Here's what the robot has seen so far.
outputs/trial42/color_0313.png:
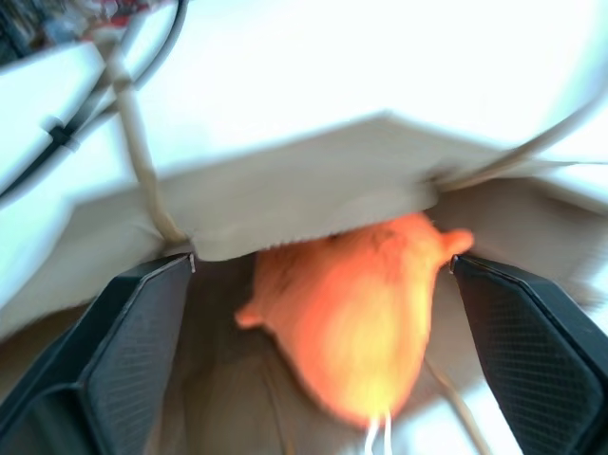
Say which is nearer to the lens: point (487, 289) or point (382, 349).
point (487, 289)
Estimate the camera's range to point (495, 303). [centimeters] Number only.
8.1
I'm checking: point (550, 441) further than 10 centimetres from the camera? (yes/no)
no
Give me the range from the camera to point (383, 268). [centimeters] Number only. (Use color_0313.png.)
14.3
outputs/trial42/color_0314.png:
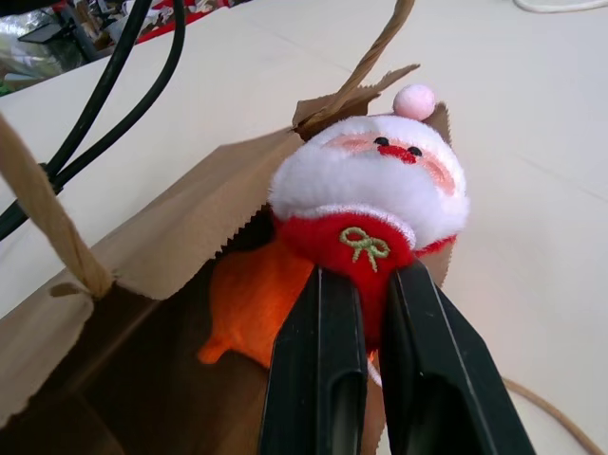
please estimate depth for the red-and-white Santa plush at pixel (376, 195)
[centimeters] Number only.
8.8
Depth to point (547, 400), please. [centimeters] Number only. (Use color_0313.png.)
6.5
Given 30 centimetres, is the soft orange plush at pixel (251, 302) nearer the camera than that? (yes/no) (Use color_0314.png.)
yes
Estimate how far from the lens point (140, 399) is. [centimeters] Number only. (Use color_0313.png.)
6.8
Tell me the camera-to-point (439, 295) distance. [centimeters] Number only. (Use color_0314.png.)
7.0
